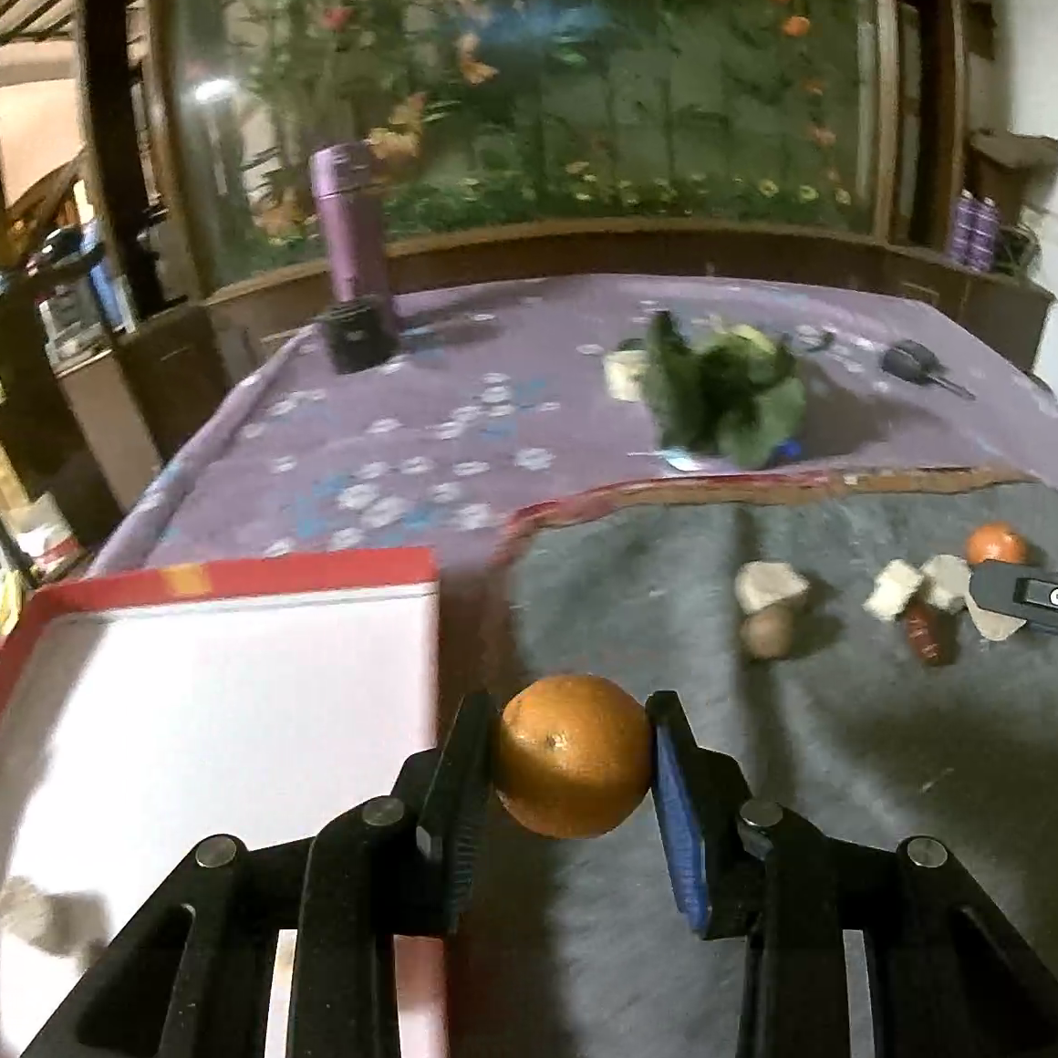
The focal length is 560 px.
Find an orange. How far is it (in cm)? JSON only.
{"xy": [572, 771], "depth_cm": 9.8}
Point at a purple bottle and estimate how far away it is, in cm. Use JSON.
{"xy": [344, 170], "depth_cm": 41.2}
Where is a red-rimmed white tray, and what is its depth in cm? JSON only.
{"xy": [146, 713], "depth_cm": 20.0}
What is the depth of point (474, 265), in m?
1.174
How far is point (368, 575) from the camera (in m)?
0.249
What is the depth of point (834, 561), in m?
0.259
